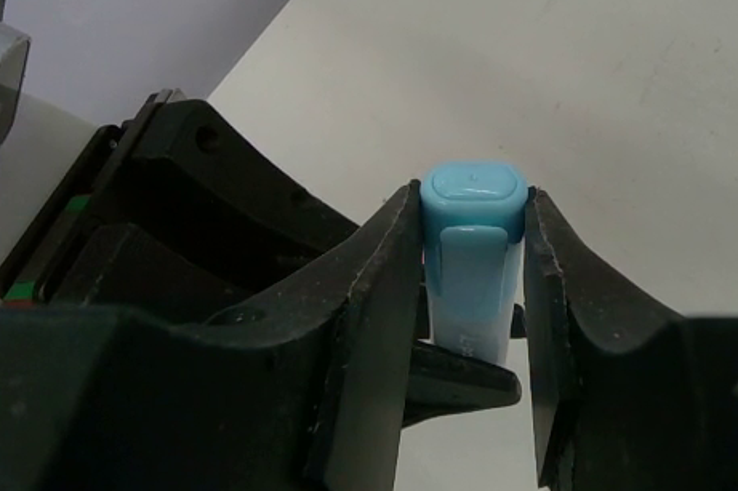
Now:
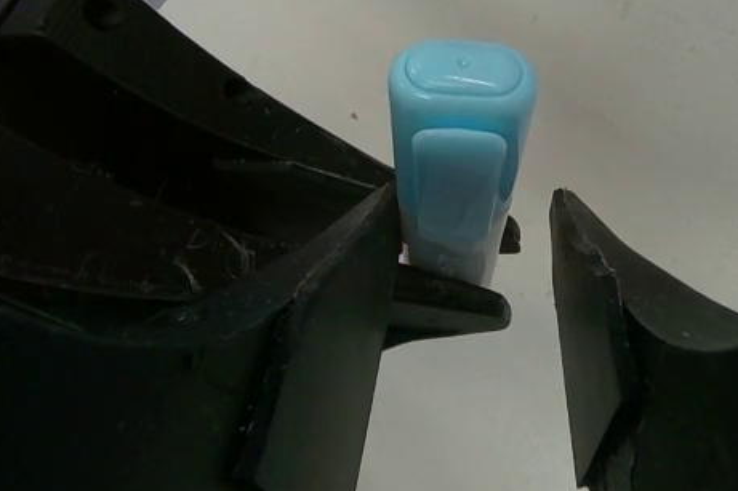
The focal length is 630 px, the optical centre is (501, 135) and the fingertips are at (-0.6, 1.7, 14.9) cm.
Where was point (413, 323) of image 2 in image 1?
[439, 399]
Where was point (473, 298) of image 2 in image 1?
[489, 374]
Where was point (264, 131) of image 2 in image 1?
[322, 233]
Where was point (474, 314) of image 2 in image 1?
[491, 389]
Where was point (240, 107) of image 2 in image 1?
[303, 213]
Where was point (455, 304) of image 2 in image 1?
[475, 380]
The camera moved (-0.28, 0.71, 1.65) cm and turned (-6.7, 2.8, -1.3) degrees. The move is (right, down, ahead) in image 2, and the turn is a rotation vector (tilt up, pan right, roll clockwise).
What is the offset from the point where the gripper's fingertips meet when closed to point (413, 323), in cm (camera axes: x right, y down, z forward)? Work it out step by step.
Same point in image 1: (439, 399)
Lens distortion: small
With the camera's turn undone = (439, 399) rotated by (6.7, -2.8, 1.3) degrees = (406, 316)
Shift in x = 406 - 413 = -7 px, too small to triangulate
Depth ≈ 15.6 cm
Right of the camera = (x - centre x) · depth / focal length = (413 - 501) · 15.6 / 630 = -2.2 cm
Down from the camera = (y - centre y) · depth / focal length = (323 - 135) · 15.6 / 630 = 4.7 cm
From the fingertips = (right, down, depth) - fingertips = (-2.2, 4.7, 15.6) - (-0.6, 1.7, 14.9) = (-1.6, 3.0, 0.7) cm
Is that point where the fingertips would close? no
